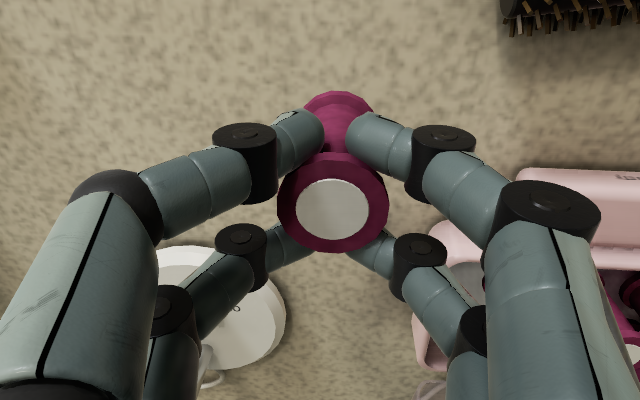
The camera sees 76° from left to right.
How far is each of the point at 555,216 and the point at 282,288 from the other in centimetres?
30.0

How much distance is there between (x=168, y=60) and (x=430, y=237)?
0.206 m

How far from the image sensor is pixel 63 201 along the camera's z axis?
1.052 feet

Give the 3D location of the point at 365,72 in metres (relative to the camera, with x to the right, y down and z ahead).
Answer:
(0.028, -0.078, 0.252)

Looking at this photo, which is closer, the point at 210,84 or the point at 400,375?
the point at 210,84

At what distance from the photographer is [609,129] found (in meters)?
0.261

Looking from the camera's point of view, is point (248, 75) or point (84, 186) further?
point (248, 75)

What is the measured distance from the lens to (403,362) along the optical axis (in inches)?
15.67

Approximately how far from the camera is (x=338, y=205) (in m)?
0.122

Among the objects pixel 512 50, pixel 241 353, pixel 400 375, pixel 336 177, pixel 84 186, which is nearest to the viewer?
pixel 84 186

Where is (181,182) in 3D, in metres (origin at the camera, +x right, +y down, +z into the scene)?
(-0.029, -0.004, 0.087)

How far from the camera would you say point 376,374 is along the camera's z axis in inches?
16.17

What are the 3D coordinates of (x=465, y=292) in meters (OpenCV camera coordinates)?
(0.040, 0.026, 0.114)

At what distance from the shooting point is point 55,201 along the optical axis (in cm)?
32.1

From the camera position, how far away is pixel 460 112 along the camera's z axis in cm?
26.2

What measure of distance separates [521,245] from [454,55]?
20.4 centimetres

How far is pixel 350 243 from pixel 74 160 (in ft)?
0.844

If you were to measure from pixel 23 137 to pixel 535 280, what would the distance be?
34.0 centimetres

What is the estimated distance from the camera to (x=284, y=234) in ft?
0.433

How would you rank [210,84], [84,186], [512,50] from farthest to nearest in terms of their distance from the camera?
[210,84] > [512,50] > [84,186]

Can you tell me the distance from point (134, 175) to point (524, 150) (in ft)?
0.846

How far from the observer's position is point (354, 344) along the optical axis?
0.388m
